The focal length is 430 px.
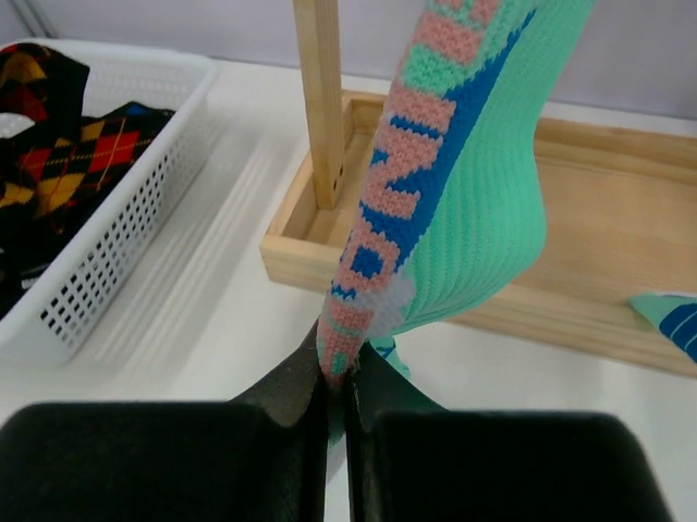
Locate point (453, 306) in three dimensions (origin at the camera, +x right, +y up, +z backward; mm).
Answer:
(34, -13, -136)

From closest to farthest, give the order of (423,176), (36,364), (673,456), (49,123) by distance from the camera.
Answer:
(423,176), (673,456), (36,364), (49,123)

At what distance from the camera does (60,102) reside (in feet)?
1.195

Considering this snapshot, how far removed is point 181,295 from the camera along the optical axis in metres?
0.386

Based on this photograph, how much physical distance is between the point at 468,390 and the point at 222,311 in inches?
8.47

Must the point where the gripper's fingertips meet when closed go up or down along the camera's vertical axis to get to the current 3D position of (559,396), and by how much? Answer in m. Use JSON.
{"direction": "down", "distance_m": 0.079}

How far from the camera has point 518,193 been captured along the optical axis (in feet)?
0.406

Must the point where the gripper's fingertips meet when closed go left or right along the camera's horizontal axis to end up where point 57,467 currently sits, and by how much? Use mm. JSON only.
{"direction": "left", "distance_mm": 18}

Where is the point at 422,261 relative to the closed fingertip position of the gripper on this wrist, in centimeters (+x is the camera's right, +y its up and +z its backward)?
(2.4, 2.1, 3.3)

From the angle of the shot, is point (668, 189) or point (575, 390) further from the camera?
point (668, 189)

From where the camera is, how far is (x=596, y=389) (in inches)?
12.61

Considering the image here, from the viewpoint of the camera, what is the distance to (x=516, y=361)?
33.6cm

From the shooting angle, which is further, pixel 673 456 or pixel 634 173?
pixel 634 173

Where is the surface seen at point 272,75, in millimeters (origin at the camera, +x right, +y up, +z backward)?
(-108, 270, -606)

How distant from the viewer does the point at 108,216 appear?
31.4cm

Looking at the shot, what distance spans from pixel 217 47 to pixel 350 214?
1.367 ft

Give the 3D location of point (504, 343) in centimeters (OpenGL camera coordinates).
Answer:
(12.7, -6.4, -34.6)

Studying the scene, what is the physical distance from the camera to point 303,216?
40.2 centimetres

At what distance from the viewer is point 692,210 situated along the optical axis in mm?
417

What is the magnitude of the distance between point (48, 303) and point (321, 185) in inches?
9.49

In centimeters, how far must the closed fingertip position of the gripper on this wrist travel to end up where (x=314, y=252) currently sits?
20.0

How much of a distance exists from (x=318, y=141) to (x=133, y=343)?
23.4 cm

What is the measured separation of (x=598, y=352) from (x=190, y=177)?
42.2cm

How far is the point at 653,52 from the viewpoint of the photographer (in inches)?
19.51

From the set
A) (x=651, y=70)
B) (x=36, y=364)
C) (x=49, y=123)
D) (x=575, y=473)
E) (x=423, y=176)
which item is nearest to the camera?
(x=575, y=473)

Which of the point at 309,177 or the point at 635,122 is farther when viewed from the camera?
the point at 635,122

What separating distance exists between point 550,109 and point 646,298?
1.071 feet
